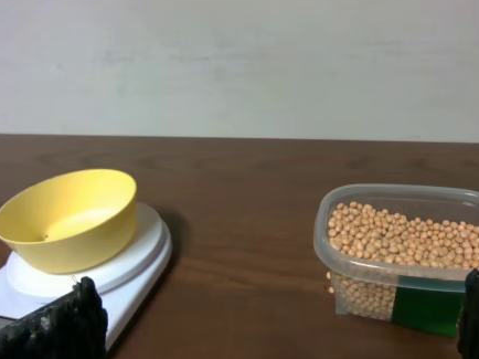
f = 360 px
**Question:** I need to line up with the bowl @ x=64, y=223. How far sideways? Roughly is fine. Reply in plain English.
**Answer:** Maybe 21 cm to the left.

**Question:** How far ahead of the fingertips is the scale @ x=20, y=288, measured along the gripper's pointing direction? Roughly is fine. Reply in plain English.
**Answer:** Close to 17 cm.

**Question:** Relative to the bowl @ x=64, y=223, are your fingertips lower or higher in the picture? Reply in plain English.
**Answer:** In the picture, the fingertips appear lower than the bowl @ x=64, y=223.

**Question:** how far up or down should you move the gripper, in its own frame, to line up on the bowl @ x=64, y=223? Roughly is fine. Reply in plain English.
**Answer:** The gripper's vertical error to the bowl @ x=64, y=223, expressed in its own frame, is 11 cm down.

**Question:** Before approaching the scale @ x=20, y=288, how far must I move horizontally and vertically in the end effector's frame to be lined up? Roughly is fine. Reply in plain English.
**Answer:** It's 22 cm to the left and 14 cm down.

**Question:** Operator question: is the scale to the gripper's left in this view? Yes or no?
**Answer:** yes

